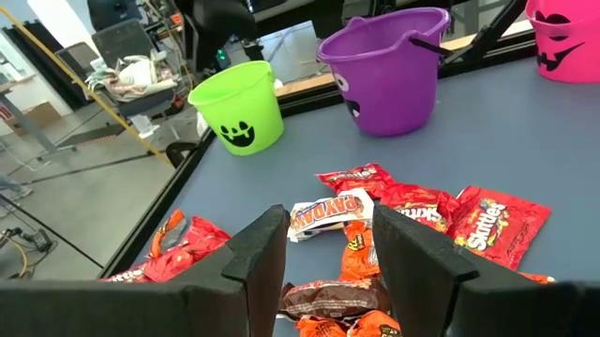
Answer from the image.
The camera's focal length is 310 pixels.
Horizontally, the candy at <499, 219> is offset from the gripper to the right.
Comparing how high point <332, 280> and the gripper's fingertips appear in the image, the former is lower.
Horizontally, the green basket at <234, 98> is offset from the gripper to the left.
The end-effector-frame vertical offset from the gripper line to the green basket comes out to 0.4 cm up.
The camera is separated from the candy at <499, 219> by 26.4 cm.
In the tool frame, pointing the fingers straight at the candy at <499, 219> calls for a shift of 16.2 cm right and 7.4 cm down.
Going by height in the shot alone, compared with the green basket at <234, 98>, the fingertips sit lower.
